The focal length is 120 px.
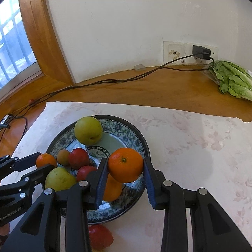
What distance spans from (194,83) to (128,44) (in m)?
0.237

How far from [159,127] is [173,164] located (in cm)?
7.1

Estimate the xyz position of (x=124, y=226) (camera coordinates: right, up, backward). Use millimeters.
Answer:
(-2, -123, -109)

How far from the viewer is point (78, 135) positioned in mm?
170

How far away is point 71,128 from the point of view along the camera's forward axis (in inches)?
8.19

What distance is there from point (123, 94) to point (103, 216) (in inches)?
10.33

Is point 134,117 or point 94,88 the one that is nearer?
point 134,117

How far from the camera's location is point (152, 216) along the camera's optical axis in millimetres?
114

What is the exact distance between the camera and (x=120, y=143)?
0.184 m

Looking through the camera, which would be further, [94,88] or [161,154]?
[94,88]

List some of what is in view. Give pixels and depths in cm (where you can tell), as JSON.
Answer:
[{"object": "red fruit", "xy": [100, 239]}, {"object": "cloth", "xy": [204, 145], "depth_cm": 16.2}]

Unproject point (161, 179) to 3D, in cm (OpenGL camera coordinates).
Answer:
(2.8, -4.1, -8.3)

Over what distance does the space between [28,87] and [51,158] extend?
38.2 cm

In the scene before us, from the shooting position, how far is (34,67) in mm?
366

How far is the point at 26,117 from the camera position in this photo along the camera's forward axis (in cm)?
32.2

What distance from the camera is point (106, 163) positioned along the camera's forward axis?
0.110 m

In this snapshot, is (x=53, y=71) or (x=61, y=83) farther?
(x=61, y=83)

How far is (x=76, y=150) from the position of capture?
155 millimetres
